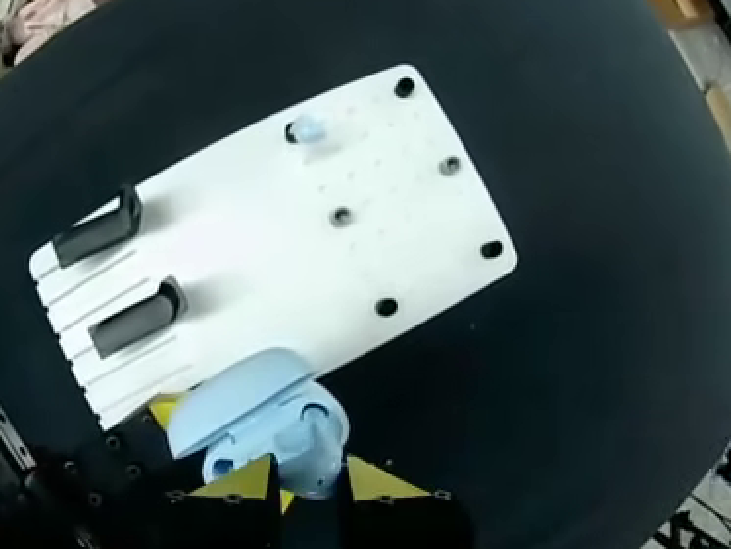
Check: the case at pixel 257,418 nearer than 10 inches to camera?
[A] Yes
[B] No
[A] Yes
How far does point 18,95 lie from the point of view of this shot?
[A] 12 inches
[B] 9 inches
[C] 6 inches
[D] 4 inches
[B] 9 inches
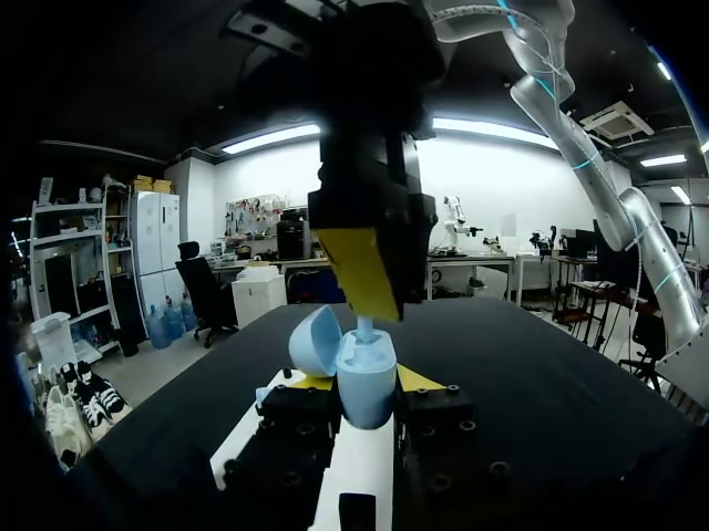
Check: the light blue earbud case at pixel 366,385 nearer than 7.1 inches to camera?
[A] No
[B] Yes
[B] Yes
How far does point 258,179 lie from the point of view of this shot?
[A] 30 inches
[B] 60 inches
[C] 15 inches
[D] 119 inches
[D] 119 inches
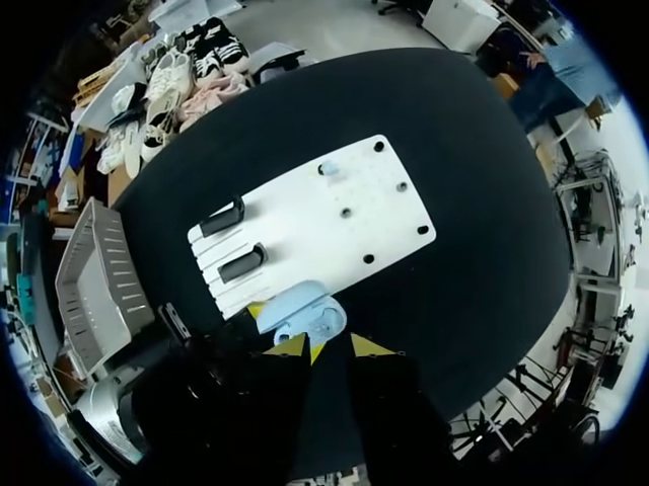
Check: the case at pixel 301,311 nearer than 3.2 inches to camera?
[A] No
[B] Yes
[A] No
How far does point 293,302 lie from the point of view of this shot?
[A] 8 inches
[B] 4 inches
[C] 13 inches
[B] 4 inches
